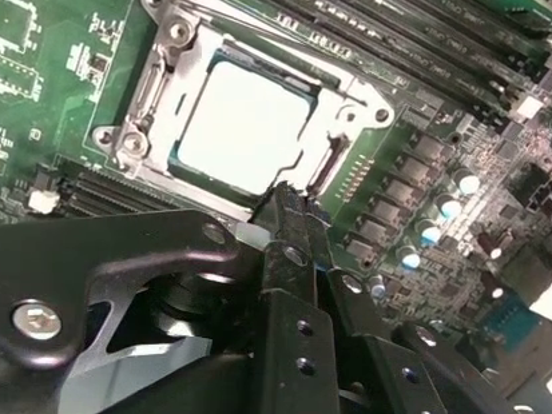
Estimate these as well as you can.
| camera-nearest of pixel (433, 357) and the cpu cover at pixel (153, 94) | Pixel (433, 357) |
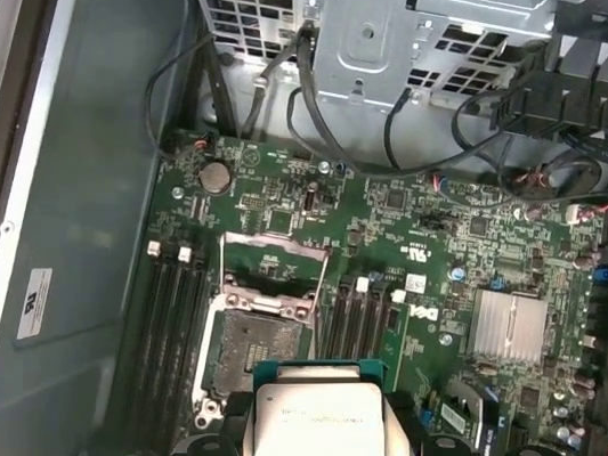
| camera-nearest of the cpu cover at pixel (275, 242) and pixel (361, 33) | Pixel (361, 33) |
